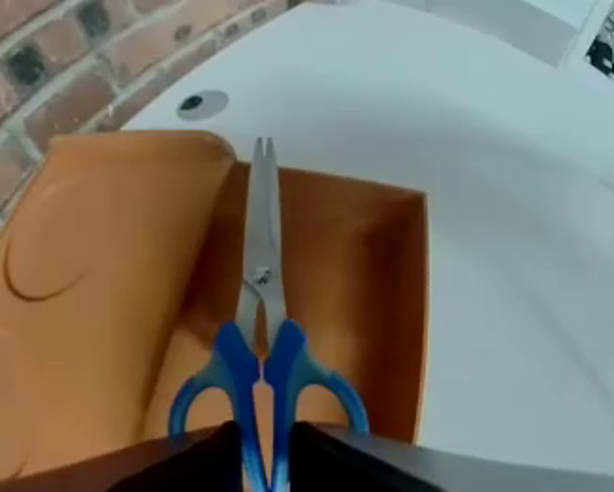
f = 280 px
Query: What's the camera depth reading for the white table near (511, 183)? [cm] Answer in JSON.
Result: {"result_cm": 25.5}
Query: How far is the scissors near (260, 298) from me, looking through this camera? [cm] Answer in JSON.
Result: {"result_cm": 10.3}
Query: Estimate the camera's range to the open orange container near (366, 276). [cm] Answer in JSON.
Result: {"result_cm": 18.8}
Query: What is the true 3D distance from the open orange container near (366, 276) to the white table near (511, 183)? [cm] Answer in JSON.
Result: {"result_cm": 19.1}
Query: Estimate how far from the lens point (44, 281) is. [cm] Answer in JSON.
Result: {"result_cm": 11.4}
